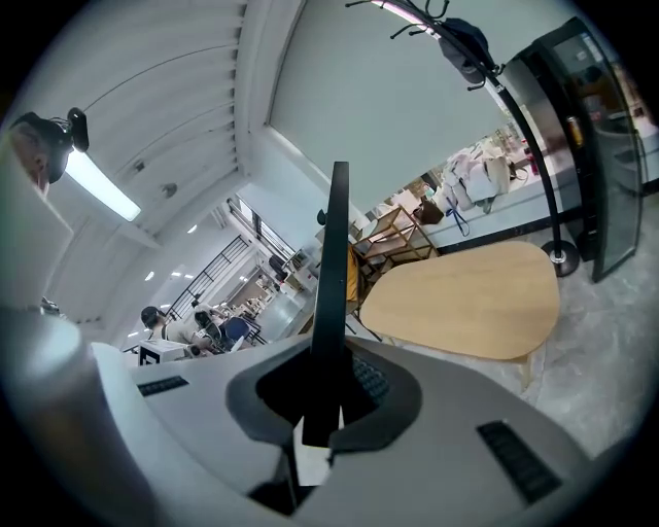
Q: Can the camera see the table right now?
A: yes
